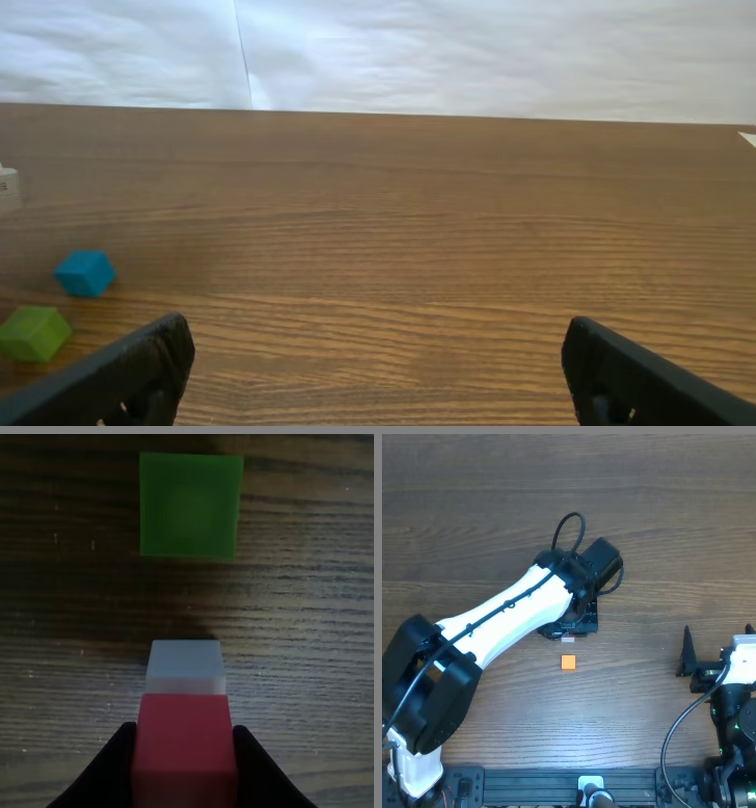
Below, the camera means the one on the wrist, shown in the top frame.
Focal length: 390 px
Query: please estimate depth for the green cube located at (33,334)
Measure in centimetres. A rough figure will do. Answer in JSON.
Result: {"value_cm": 26}
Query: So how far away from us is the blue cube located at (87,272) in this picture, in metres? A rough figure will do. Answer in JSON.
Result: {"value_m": 0.30}
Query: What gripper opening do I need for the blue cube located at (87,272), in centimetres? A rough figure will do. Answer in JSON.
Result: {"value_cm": 4}
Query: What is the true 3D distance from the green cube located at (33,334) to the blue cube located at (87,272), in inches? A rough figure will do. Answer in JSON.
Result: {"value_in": 2}
